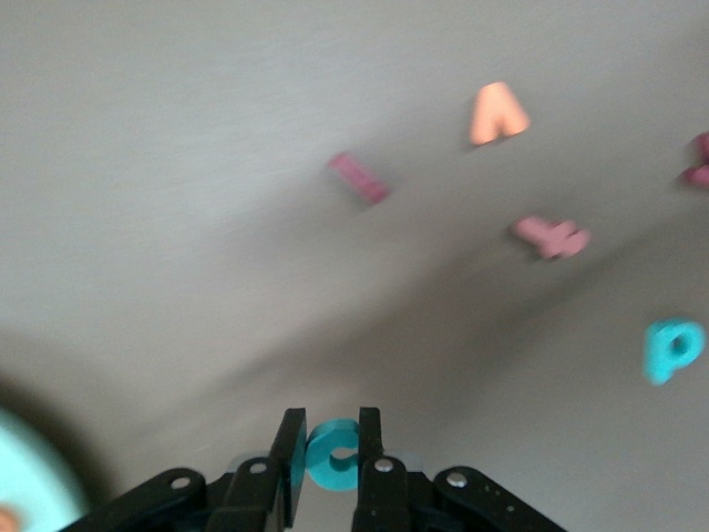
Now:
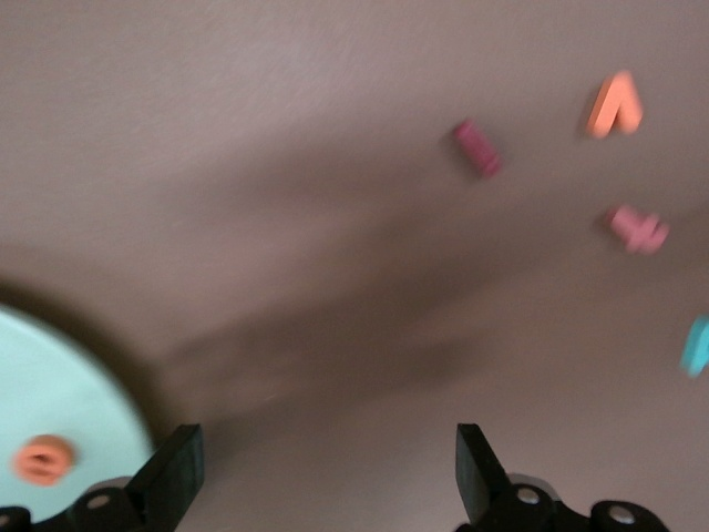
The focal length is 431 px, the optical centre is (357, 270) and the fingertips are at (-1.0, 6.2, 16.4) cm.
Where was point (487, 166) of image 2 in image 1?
[370, 193]
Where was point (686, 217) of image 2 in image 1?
[605, 216]
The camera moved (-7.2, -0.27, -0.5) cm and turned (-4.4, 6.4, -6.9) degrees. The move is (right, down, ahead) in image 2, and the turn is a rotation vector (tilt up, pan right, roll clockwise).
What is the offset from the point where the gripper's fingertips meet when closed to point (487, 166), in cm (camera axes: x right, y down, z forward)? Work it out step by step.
In image 1: (370, 193)
Lens distortion: small
Without the rotation = (370, 193) rotated by (4.4, -6.4, 6.9) degrees = (333, 157)
Parallax in x = 333 − 487 = -154 px
Pixels from centre = 333 − 357 = -24 px
Depth = (focal length × move right − pixels from centre × move ahead) / parallax = (431 × (-7.2) − (-24) × (-0.5)) / (-154) = (-3103.2 − 12) / (-154) = -3115.2 / (-154) = 20.2 cm
Right of the camera = (x − centre x) × depth / focal length = (487 − 357) × 20.2 / 431 = 6.1 cm
Down from the camera = (y − centre y) × depth / focal length = (166 − 270) × 20.2 / 431 = -4.9 cm
From the fingertips = (right, down, depth) − fingertips = (6.1, -4.9, 20.2) − (-1.0, 6.2, 16.4) = (7.1, -11.1, 3.8) cm
Would the fingertips close on that exact spot? no
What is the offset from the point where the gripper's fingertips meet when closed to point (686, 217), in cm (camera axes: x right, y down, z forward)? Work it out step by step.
In image 1: (605, 216)
Lens distortion: small
Without the rotation = (605, 216) rotated by (4.4, -6.4, 6.9) degrees = (553, 212)
Parallax in x = 553 − 686 = -133 px
Pixels from centre = 553 − 357 = 196 px
Depth = (focal length × move right − pixels from centre × move ahead) / parallax = (431 × (-7.2) − 196 × (-0.5)) / (-133) = (-3103.2 − (-98)) / (-133) = -3005.2 / (-133) = 22.6 cm
Right of the camera = (x − centre x) × depth / focal length = (686 − 357) × 22.6 / 431 = 17.3 cm
Down from the camera = (y − centre y) × depth / focal length = (217 − 270) × 22.6 / 431 = -2.8 cm
From the fingertips = (right, down, depth) − fingertips = (17.3, -2.8, 22.6) − (-1.0, 6.2, 16.4) = (18.3, -9.0, 6.2) cm
Would the fingertips close on that exact spot? no
